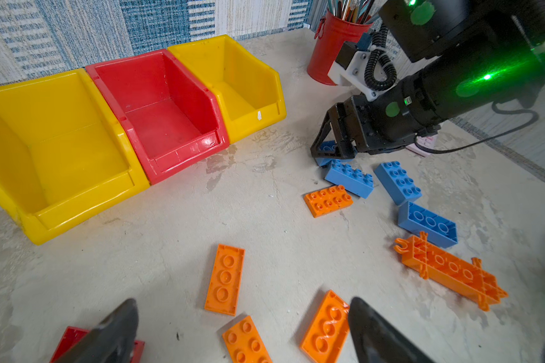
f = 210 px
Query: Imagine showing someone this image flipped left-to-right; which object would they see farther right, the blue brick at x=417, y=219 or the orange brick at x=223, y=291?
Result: the orange brick
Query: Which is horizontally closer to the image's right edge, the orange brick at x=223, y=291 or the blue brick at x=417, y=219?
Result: the blue brick
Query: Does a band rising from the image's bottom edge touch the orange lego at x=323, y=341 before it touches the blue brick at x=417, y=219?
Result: yes
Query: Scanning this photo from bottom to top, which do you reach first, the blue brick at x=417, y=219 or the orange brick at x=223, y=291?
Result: the orange brick
